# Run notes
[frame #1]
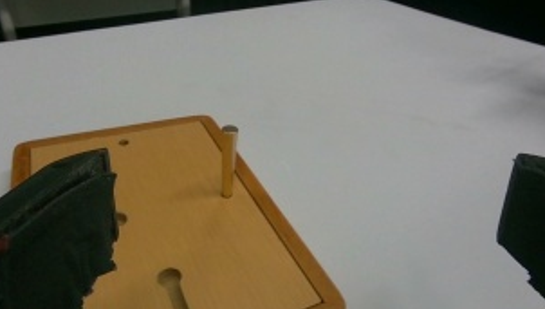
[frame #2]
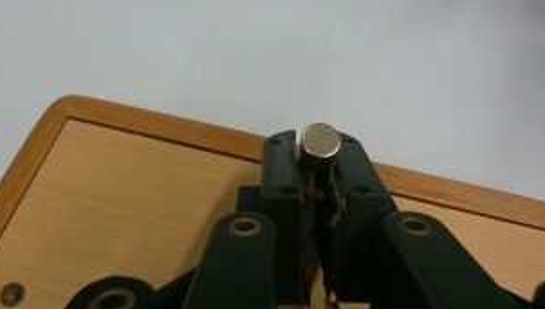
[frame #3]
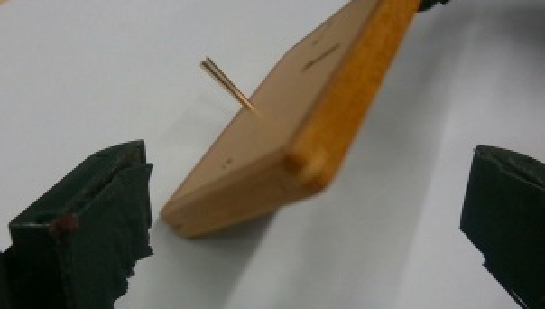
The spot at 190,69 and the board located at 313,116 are 20 cm apart.
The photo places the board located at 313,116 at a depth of 14 cm.
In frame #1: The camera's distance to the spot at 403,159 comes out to 29 cm.
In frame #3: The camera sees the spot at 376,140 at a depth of 27 cm.
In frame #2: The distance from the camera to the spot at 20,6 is 19 cm.
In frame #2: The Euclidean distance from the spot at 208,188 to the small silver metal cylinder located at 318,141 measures 7 cm.
